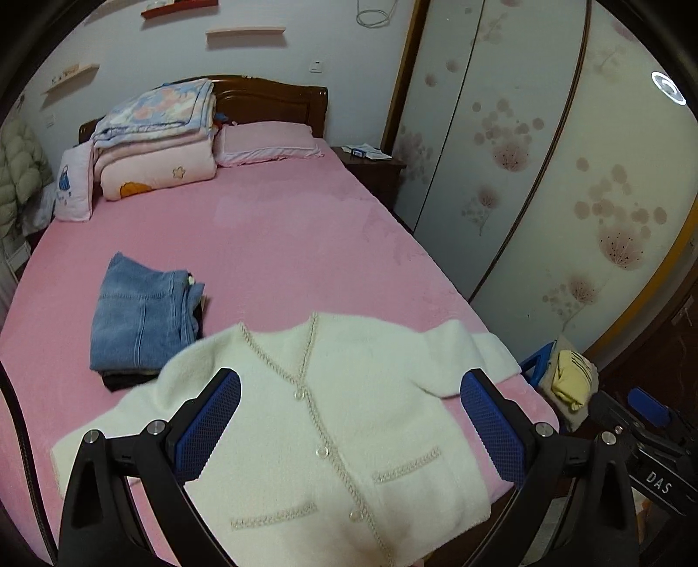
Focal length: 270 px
Prompt: Looking at this photo, is the pink bed at (284, 236) or the white fluffy buttoned cardigan at (332, 419) farther from where the picture was taken?
Response: the pink bed

Prompt: What's the depth of the pillow at (266, 144) in this frame?
Response: approximately 50 in

Prompt: Is the surface at (436, 494) at a shallower depth than the surface at (341, 142)? Yes or no?
Response: yes

Prompt: What's the camera's distance to the surface at (276, 466)?
Response: approximately 15 in

Prompt: Who's farther from the camera here, the surface at (541, 261) or the surface at (153, 274)?
Response: the surface at (541, 261)

Prompt: the depth at the surface at (116, 305)?
Response: approximately 17 in

Prompt: Give me the depth of the surface at (433, 370).
Response: approximately 22 in

